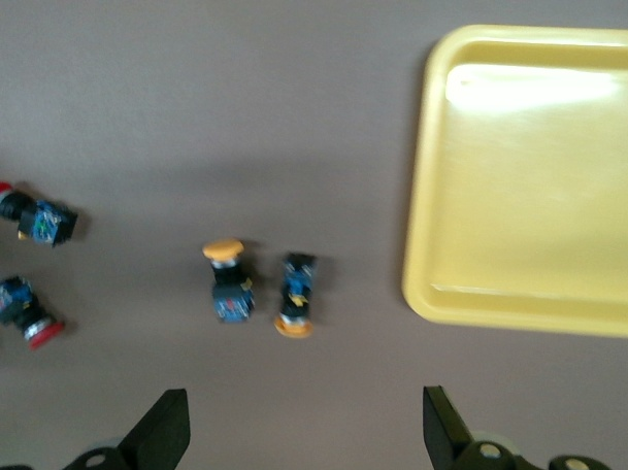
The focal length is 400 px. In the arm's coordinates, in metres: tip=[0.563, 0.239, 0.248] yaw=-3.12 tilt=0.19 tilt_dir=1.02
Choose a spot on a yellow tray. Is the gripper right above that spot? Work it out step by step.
Yellow tray: at (534, 227)
Spot straight below the gripper: (344, 239)
Offset right in the image ≈ 0.185 m
Offset up in the image ≈ 0.013 m
Image right, in the arm's axes = (cos(yaw), sin(yaw)) = (cos(-3.12), sin(-3.12)) = (-1.000, -0.022)
Image up, in the arm's axes = (-sin(yaw), cos(yaw)) = (0.022, -1.000)
Move = offset right × image right + offset up × image up = 0.185 × (-1.000, -0.022) + 0.013 × (0.022, -1.000) = (-0.185, -0.017) m
New position = tip + move = (0.563, 0.239) + (-0.185, -0.017) = (0.378, 0.222) m
Distance to move = √((-0.185)² + (-0.017)²) = 0.186 m
Lined up (within 0.02 m)? 0.186 ≥ 0.02, so no
